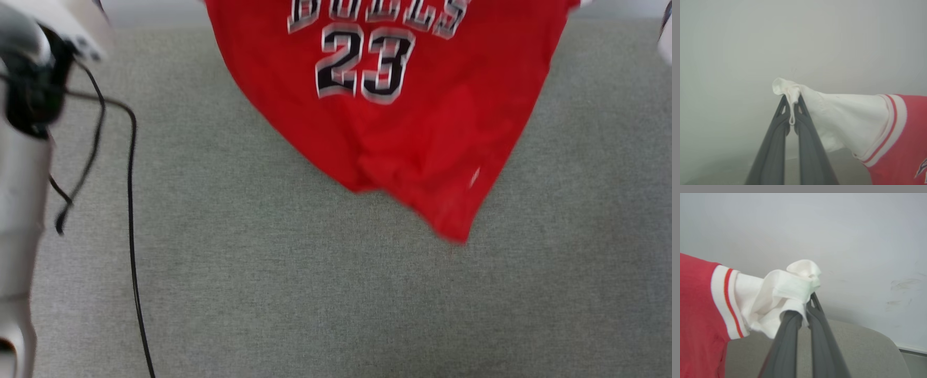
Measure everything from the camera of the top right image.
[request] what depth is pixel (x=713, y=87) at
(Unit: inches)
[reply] 14.9 in
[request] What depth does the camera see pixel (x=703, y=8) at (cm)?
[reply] 28.4 cm
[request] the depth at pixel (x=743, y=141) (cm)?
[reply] 48.1 cm
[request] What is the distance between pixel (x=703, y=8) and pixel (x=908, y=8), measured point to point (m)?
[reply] 0.550 m
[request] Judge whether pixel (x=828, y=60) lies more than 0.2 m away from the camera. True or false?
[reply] true
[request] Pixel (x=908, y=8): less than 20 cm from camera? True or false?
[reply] false
